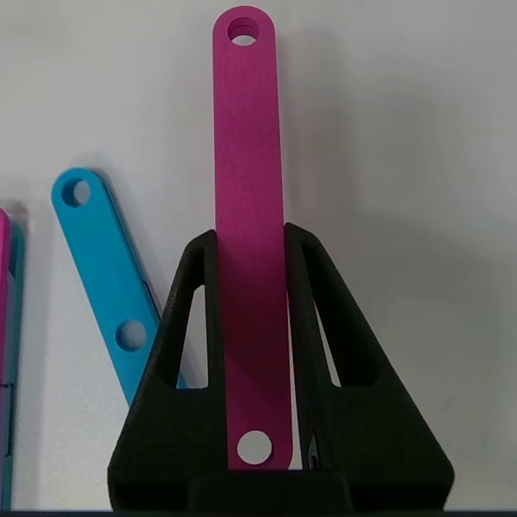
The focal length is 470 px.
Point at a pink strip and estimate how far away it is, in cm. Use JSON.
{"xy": [248, 238], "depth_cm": 12.4}
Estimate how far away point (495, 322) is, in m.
0.14
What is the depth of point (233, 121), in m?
0.13
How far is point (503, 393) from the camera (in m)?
0.13
